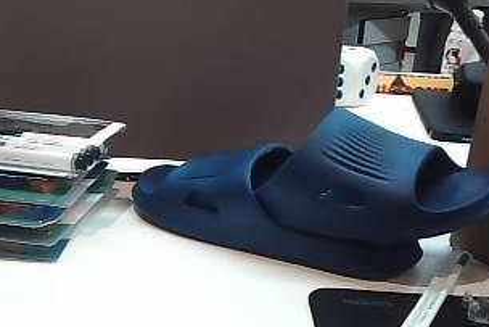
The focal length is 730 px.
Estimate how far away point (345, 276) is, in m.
0.59
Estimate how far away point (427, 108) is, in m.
1.11
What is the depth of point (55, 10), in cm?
74.2
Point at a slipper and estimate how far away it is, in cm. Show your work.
Pixel: (359, 179)
Edge pixels: (289, 157), (460, 227)
Apparent size = sqrt((460 - 289)^2 + (227 - 157)^2) = 185 px
Real size ≈ 14.0 cm
Depth = focal length * real size / apparent size = 730 * 14.0 / 185 = 55.2 cm
